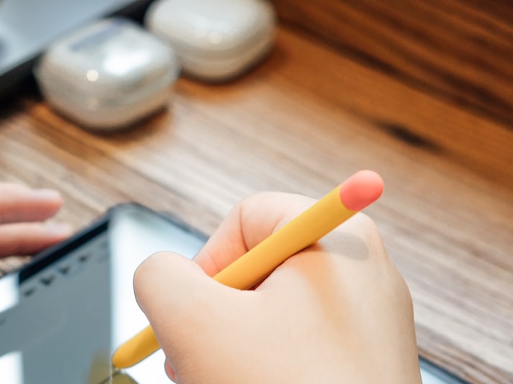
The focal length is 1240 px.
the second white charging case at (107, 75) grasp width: 4.6cm
